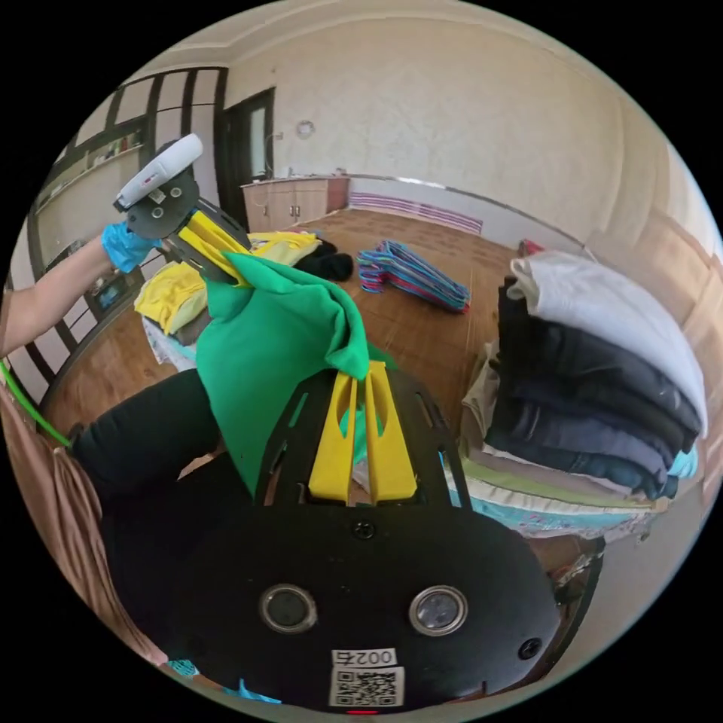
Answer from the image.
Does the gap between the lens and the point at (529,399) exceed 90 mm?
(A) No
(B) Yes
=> (B)
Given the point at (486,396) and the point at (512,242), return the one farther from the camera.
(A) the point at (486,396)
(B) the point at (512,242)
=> (B)
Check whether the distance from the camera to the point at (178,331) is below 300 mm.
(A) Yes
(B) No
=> (B)
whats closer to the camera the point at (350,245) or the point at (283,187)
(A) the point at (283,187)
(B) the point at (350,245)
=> (B)
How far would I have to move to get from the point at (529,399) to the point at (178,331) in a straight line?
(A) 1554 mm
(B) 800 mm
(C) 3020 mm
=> (B)
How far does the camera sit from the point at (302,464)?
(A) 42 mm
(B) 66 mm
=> (B)
